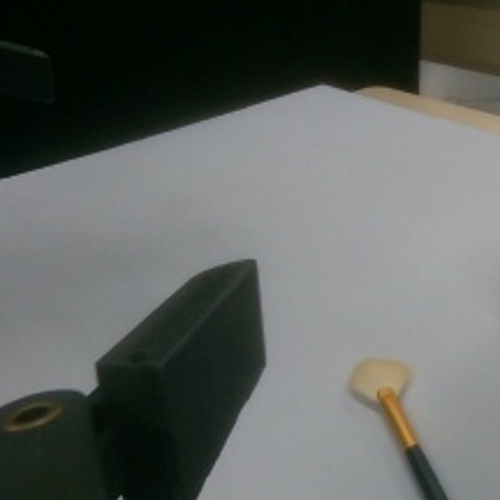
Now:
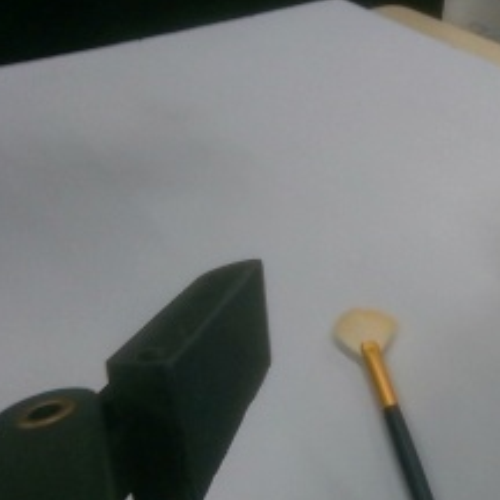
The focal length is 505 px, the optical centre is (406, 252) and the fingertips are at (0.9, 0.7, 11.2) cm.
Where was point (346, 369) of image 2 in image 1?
[364, 417]
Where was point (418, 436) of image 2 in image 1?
[441, 473]
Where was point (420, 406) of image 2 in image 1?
[440, 444]
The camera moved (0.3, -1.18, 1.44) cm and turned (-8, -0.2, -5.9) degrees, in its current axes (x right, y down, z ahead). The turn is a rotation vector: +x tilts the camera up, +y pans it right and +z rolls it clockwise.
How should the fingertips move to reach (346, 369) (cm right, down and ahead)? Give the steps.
In image 1: (364, 417)
Lens distortion: small
Corrected for the turn = (364, 417) rotated by (8, 0.2, 5.9) degrees = (355, 337)
Parallax in y = 337 - 369 = -32 px
Pixels from centre = 337 - 252 = 85 px
Depth = (focal length × move down - pixels from centre × move ahead) / parallax = (505 × (-1.18) - 85 × 1.44) / (-32) = (-595.9 - 122.4) / (-32) = -718.3 / (-32) = 22.4 cm
Right of the camera = (x - centre x) × depth / focal length = (346 - 406) × 22.4 / 505 = -2.7 cm
Down from the camera = (y - centre y) × depth / focal length = (369 - 252) × 22.4 / 505 = 5.2 cm
From the fingertips = (right, down, depth) - fingertips = (-2.7, 5.2, 22.4) - (0.9, 0.7, 11.2) = (-3.6, 4.5, 11.2) cm
Between the fingers? no
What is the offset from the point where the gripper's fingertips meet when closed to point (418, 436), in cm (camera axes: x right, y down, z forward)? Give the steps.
In image 1: (441, 473)
Lens distortion: small
Corrected for the turn = (441, 473) rotated by (8, 0.2, 5.9) degrees = (423, 396)
Parallax in y = 396 - 436 = -40 px
Pixels from centre = 396 - 252 = 144 px
Depth = (focal length × move down - pixels from centre × move ahead) / parallax = (505 × (-1.18) - 144 × 1.44) / (-40) = (-595.9 - 207.36) / (-40) = -803.26 / (-40) = 20.1 cm
Right of the camera = (x - centre x) × depth / focal length = (418 - 406) × 20.1 / 505 = 0.5 cm
Down from the camera = (y - centre y) × depth / focal length = (436 - 252) × 20.1 / 505 = 7.3 cm
From the fingertips = (right, down, depth) - fingertips = (0.5, 7.3, 20.1) - (0.9, 0.7, 11.2) = (-0.4, 6.6, 8.9) cm
Between the fingers? no
